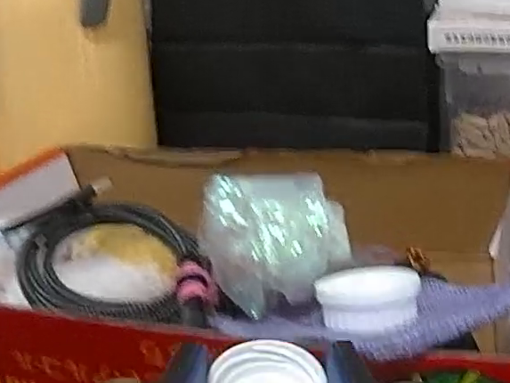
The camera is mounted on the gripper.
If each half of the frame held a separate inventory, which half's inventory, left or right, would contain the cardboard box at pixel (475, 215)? Right.
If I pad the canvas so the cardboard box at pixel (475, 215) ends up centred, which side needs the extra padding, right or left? Right.
